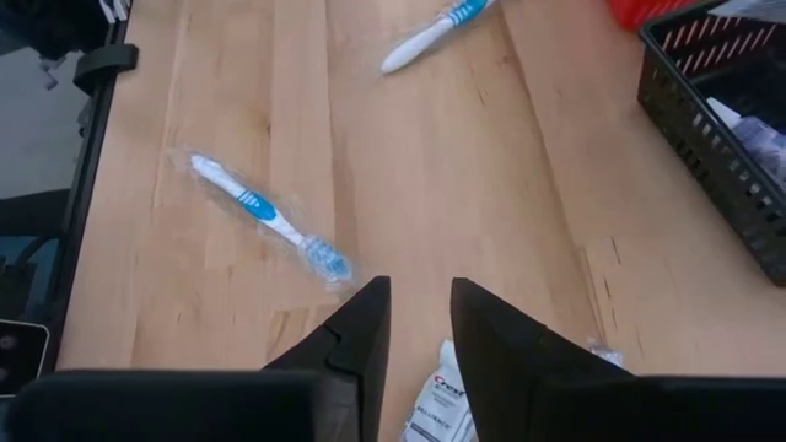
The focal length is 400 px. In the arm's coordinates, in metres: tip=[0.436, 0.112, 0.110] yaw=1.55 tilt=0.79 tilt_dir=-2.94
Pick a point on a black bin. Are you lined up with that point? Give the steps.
Black bin: at (714, 55)
Where the gripper would land if lowered straight down: (456, 342)
Gap right in the picture: about 0.160 m
Gap up in the picture: about 0.156 m
Picture right, in the arm's axes = (cos(yaw), sin(yaw)) = (cos(1.55), sin(1.55)) = (0.021, 1.000)
Picture up, in the arm's axes = (-sin(yaw), cos(yaw)) = (-1.000, 0.021)
Move = gap right * picture right + gap up * picture up = 0.160 * (0.021, 1.000) + 0.156 * (-1.000, 0.021) = (-0.153, 0.163) m
Goal = tip + move = (0.436, 0.112) + (-0.153, 0.163) = (0.283, 0.275) m
Length of the move = sqrt((-0.153)^2 + 0.163^2) = 0.224 m
Lined up (within 0.02 m)? 0.224 >= 0.02, so no
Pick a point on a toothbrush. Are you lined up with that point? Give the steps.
Toothbrush: at (328, 263)
Where the gripper would land if lowered straight down: (456, 342)
Gap right in the picture: about -0.074 m
Gap up in the picture: about 0.047 m
Picture right, in the arm's axes = (cos(yaw), sin(yaw)) = (cos(1.55), sin(1.55)) = (0.021, 1.000)
Picture up, in the arm's axes = (-sin(yaw), cos(yaw)) = (-1.000, 0.021)
Move = gap right * picture right + gap up * picture up = -0.074 * (0.021, 1.000) + 0.047 * (-1.000, 0.021) = (-0.049, -0.073) m
Goal = tip + move = (0.436, 0.112) + (-0.049, -0.073) = (0.387, 0.039) m
Length of the move = sqrt((-0.049)^2 + (-0.073)^2) = 0.088 m
Lined up (within 0.02 m)? 0.088 >= 0.02, so no
